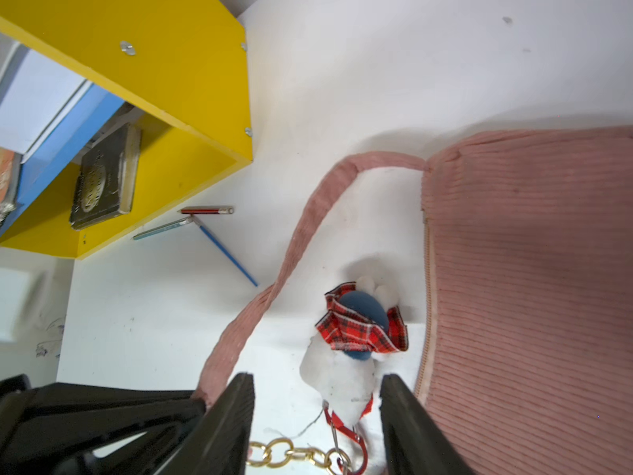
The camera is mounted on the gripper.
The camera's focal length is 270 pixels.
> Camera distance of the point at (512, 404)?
~0.147 metres.
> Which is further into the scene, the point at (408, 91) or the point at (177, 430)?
The point at (408, 91).
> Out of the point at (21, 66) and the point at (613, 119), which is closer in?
The point at (613, 119).
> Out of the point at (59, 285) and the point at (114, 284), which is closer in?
The point at (114, 284).
